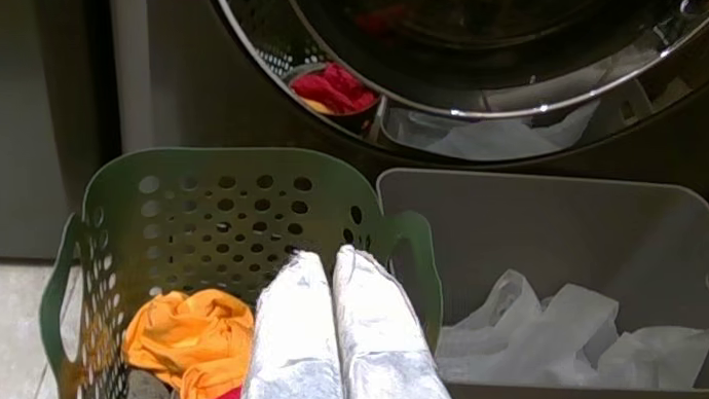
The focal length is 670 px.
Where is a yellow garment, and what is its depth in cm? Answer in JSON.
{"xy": [187, 339], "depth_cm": 70.9}
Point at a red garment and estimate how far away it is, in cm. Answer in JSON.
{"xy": [329, 87], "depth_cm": 64.3}
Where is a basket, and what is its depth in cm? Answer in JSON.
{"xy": [196, 216], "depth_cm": 69.3}
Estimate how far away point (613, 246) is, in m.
0.755
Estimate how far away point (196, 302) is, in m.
0.729
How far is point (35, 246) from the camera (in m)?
0.876
